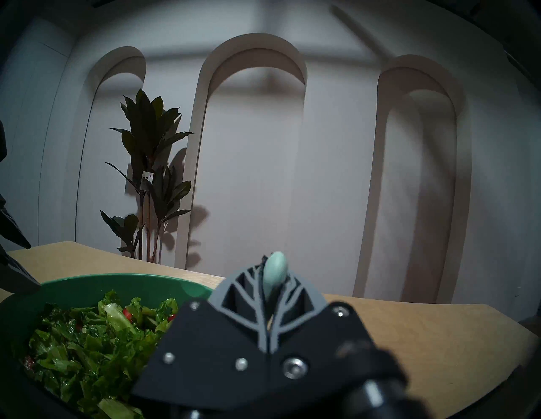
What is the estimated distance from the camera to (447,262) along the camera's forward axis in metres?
1.395

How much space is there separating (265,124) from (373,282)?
1.484 metres

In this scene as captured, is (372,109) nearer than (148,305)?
No

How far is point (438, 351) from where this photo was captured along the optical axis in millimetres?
241

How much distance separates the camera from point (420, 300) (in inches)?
57.90

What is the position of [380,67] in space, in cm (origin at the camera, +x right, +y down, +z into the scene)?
(80.7, -102.9, 130.1)

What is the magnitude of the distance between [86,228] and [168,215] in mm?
1151

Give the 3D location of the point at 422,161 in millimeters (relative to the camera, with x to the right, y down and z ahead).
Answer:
(1203, -377, 1461)

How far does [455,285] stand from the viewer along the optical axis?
4.106 ft

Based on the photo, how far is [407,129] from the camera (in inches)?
57.91

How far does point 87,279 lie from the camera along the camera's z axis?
0.201 metres

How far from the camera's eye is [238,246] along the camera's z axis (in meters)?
1.623

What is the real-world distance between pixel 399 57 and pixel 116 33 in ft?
8.314

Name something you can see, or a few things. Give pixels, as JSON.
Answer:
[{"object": "mint spoon", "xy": [274, 271]}]

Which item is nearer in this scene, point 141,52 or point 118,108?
point 141,52

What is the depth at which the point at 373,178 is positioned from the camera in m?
1.507

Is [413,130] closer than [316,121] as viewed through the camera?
No

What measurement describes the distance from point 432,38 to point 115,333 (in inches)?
94.53
